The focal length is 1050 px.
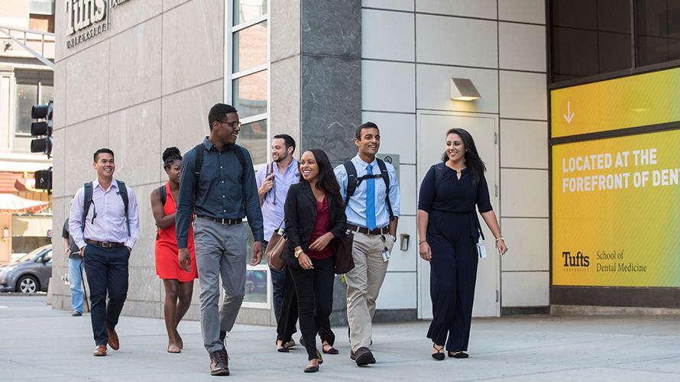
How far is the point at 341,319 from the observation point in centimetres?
1277

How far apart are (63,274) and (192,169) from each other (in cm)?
1237

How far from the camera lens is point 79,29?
19.7 m

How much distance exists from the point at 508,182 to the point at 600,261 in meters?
1.61

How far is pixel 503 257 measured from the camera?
46.4 feet

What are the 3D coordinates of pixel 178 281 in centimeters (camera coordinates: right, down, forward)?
(-158, 89, 1028)

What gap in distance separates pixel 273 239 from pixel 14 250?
34963 millimetres

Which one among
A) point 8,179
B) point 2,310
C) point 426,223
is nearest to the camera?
point 426,223

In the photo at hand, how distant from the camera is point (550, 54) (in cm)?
1471

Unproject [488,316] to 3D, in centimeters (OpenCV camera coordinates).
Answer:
(198, 168, 1399)

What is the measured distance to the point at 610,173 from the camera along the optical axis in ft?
45.1

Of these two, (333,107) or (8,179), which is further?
(8,179)

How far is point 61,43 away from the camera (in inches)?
810

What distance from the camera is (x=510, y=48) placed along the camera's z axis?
14.4 meters

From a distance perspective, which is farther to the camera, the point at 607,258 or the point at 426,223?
the point at 607,258

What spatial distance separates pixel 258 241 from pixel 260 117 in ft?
18.3

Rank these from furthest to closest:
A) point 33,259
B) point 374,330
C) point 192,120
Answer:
point 33,259 → point 192,120 → point 374,330

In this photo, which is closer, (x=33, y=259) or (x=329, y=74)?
(x=329, y=74)

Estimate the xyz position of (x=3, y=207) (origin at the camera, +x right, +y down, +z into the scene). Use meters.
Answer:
(-12.72, 0.62, 39.69)

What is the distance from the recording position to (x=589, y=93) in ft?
46.5

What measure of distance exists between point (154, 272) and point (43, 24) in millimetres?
31971

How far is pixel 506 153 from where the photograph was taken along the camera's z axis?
14.3m

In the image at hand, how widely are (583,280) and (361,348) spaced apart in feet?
20.3
